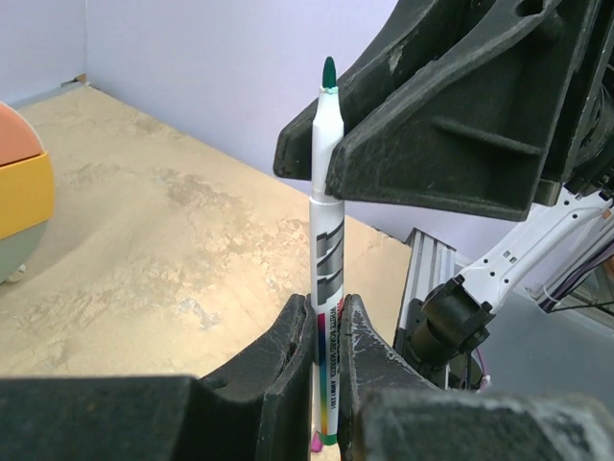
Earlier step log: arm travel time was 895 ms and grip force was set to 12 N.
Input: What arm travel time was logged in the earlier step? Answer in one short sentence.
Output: The logged arm travel time was 895 ms.
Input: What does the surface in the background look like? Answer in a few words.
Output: A worn, mottled beige tabletop.
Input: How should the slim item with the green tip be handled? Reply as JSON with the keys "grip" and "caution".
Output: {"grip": "hold it gently around the middle of its barrel", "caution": "keep the exposed tip from touching or marking other surfaces"}
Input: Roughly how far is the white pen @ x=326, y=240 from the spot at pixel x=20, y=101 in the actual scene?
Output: 83.3 cm
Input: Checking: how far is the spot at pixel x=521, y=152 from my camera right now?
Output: 12.9 cm
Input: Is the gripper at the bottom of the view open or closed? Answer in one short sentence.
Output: It is closed around a marker pen.
